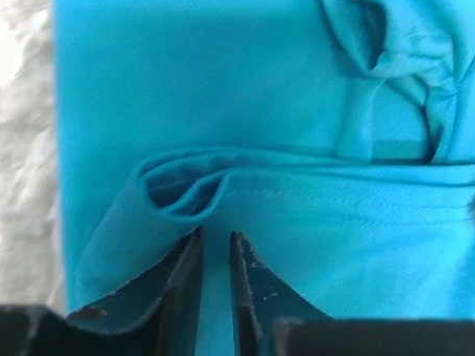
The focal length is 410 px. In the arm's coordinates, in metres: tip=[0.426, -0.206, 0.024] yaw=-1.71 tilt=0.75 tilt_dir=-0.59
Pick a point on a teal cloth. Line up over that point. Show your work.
Teal cloth: pixel (325, 98)
Spot straight below the gripper: (215, 239)
Offset right in the picture: about 0.040 m
Offset up in the picture: about 0.050 m
Picture right, in the arm's axes = (cos(yaw), sin(yaw)) = (cos(-1.71), sin(-1.71)) = (-0.139, -0.990)
Picture up, in the arm's axes = (-sin(yaw), cos(yaw)) = (0.990, -0.139)
Move = offset right * picture right + offset up * picture up = 0.040 * (-0.139, -0.990) + 0.050 * (0.990, -0.139) = (0.044, -0.047) m
New position = tip + move = (0.426, -0.206) + (0.044, -0.047) = (0.470, -0.253) m
Distance to move = sqrt(0.044^2 + (-0.047)^2) = 0.064 m
Already lined up (within 0.02 m)? 0.064 >= 0.02, so no
